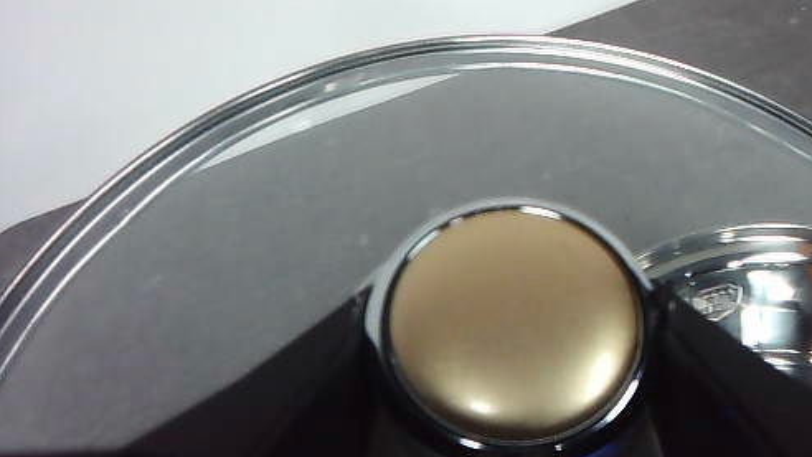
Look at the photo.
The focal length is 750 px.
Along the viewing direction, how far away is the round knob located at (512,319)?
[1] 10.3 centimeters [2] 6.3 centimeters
[1] 10.3 centimeters
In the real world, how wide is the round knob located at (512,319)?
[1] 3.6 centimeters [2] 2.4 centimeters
[1] 3.6 centimeters
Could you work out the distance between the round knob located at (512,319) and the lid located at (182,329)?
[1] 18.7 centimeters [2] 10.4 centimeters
[2] 10.4 centimeters
